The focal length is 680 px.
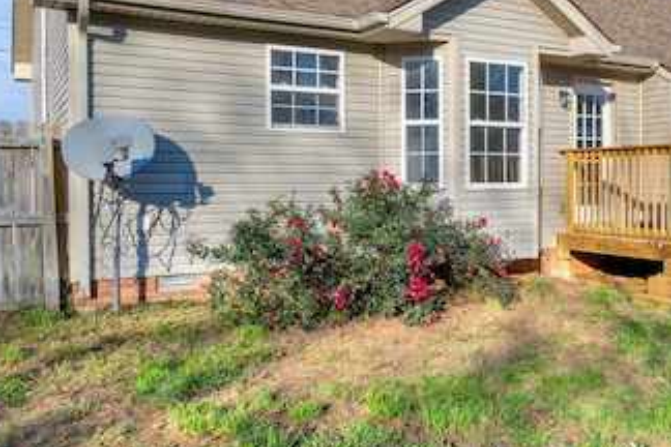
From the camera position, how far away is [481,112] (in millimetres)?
8713

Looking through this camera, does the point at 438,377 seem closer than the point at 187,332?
Yes

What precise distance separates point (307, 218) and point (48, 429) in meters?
3.40

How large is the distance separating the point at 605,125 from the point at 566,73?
126 centimetres

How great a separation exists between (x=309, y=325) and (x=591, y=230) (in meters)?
4.36

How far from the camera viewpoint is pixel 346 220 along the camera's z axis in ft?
23.3

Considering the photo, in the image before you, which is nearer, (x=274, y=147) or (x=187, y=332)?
(x=187, y=332)

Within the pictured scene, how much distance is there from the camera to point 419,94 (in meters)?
8.75

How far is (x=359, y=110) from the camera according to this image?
342 inches

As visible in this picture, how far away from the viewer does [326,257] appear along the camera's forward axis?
6.87 m

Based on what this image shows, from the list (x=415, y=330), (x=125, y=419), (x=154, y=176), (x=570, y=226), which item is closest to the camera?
(x=125, y=419)

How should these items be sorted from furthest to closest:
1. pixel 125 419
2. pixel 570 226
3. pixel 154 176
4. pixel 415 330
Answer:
1. pixel 570 226
2. pixel 154 176
3. pixel 415 330
4. pixel 125 419

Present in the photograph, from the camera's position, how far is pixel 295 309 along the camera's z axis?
6645 mm

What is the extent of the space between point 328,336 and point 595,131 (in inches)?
243

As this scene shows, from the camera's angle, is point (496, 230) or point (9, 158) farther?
point (496, 230)

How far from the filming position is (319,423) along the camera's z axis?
14.4ft

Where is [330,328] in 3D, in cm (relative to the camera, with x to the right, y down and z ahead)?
(-2, 99, 666)

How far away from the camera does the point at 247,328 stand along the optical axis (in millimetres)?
6704

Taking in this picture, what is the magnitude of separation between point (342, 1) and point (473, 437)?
20.2 ft

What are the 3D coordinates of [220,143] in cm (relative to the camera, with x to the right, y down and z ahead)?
(-128, -92, 805)

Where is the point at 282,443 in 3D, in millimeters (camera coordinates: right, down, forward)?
(-278, 1239, 4019)

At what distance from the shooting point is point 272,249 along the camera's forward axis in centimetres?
687

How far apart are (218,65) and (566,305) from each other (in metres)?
4.82
